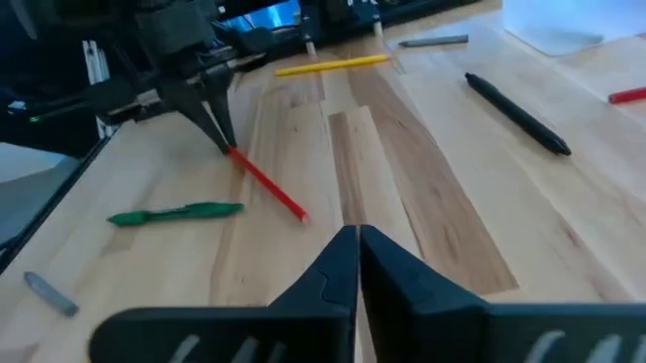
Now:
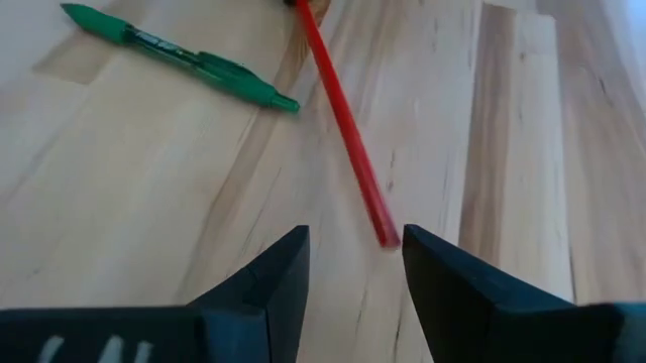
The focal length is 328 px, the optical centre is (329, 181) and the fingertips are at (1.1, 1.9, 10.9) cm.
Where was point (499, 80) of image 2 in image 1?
[346, 145]
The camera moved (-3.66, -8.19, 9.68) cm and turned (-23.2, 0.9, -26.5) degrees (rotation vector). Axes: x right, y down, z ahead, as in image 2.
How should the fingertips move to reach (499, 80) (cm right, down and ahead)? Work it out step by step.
Same point in image 1: (346, 145)
Lens distortion: small
Without the rotation = (346, 145) rotated by (23.2, -0.9, 26.5) degrees = (392, 14)
Shift in x = 392 - 499 = -107 px
Pixels from centre = 392 - 329 = 63 px
Depth = (focal length · move right - pixels from centre · move ahead) / shift = (328 · (-3.66) - 63 · 9.68) / (-107) = (-1200.48 - 609.84) / (-107) = -1810.32 / (-107) = 16.9 cm
Right of the camera = (x - centre x) · depth / focal length = (499 - 329) · 16.9 / 328 = 8.8 cm
Down from the camera = (y - centre y) · depth / focal length = (80 - 181) · 16.9 / 328 = -5.2 cm
From the fingertips = (right, down, depth) - fingertips = (8.8, -5.2, 16.9) - (1.1, 1.9, 10.9) = (7.7, -7.1, 6.0) cm
Between the fingers? no
